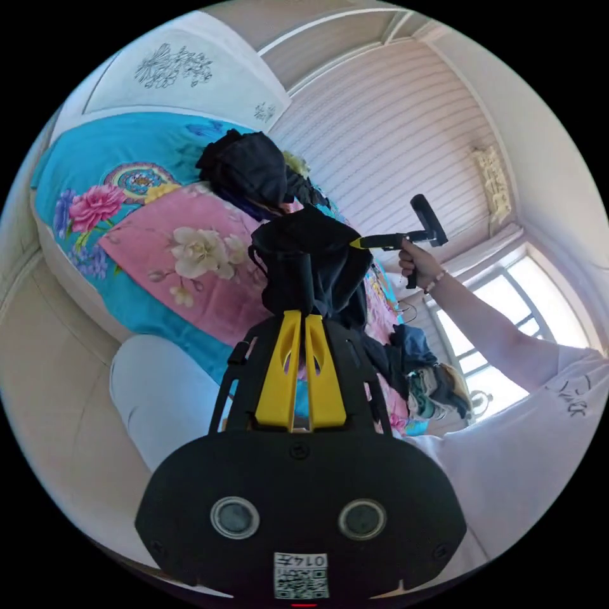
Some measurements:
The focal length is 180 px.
The depth of point column 430, row 325 is 2.7 m.
The depth of point column 415, row 361 is 1.2 m.
The depth of point column 397, row 280 is 3.0 m.
The depth of point column 281, row 189 is 0.6 m.
The depth of point column 459, row 339 is 2.3 m.
The depth of point column 254, row 166 is 0.5 m.
